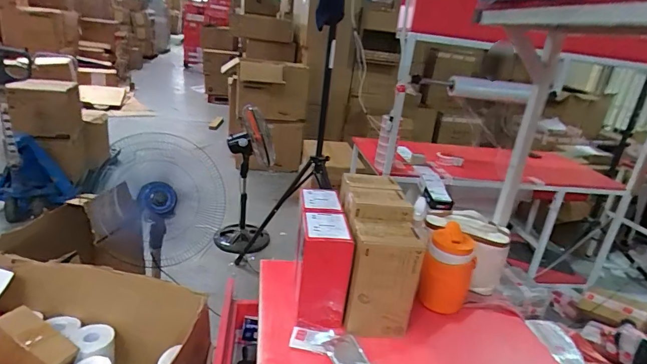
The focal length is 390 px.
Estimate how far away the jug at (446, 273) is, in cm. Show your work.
Edges: (459, 224), (435, 312)
Real span ≈ 24.4 cm
Span in pixels = √((459 − 435)² + (312 − 224)²) = 91 px
Distance from the camera = focal length × real span ÷ span in pixels = 390 × 24.4 ÷ 91 = 104.6 cm
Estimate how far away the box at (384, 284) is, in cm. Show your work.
Edges: (388, 222), (381, 336)
Real span ≈ 26.9 cm
Span in pixels = √((388 − 381)² + (336 − 222)²) = 114 px
Distance from the camera = focal length × real span ÷ span in pixels = 390 × 26.9 ÷ 114 = 92.0 cm
